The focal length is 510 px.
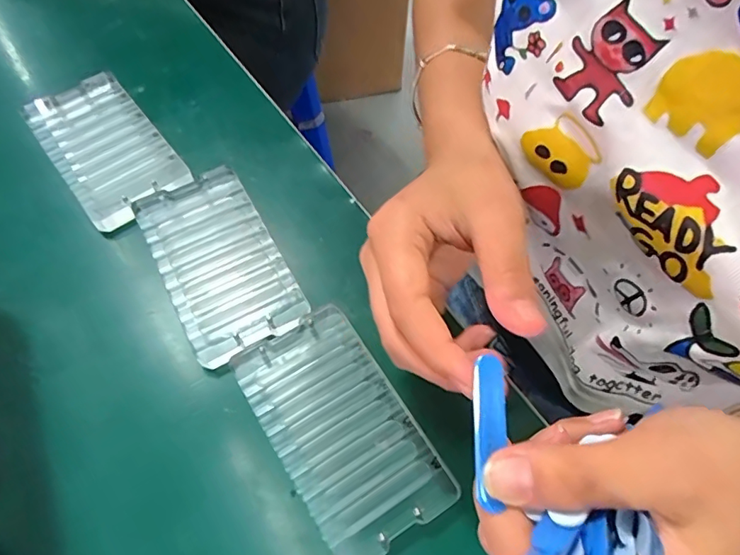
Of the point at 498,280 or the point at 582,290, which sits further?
the point at 582,290

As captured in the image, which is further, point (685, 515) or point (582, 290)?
point (582, 290)

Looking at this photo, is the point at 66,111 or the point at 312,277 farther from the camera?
the point at 66,111

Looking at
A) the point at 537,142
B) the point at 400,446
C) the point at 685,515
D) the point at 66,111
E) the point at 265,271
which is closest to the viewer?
the point at 685,515

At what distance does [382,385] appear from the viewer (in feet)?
0.877

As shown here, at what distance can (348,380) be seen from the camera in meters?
0.269

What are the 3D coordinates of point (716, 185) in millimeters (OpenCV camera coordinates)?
(121, -32, 176)

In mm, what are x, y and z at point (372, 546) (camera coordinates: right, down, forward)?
(1, 124, 234)

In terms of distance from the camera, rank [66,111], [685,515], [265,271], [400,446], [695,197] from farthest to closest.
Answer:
[66,111] > [265,271] > [400,446] > [695,197] > [685,515]

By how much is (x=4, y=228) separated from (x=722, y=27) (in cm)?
38.4

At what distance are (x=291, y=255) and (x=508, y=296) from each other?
6.32 inches

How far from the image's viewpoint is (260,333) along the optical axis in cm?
28.6

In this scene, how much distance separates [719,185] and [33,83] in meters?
0.437

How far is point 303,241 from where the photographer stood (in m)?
0.317

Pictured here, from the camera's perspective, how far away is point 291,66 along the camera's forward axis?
0.775 metres

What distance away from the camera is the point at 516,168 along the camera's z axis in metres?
0.242

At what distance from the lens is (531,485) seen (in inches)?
5.76

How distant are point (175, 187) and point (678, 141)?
27.8cm

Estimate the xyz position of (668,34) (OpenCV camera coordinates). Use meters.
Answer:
(0.103, -0.084, 0.175)

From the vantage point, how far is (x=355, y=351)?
27.6 centimetres

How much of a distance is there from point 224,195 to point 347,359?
0.138m

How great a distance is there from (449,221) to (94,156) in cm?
26.4

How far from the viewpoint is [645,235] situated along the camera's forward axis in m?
0.204
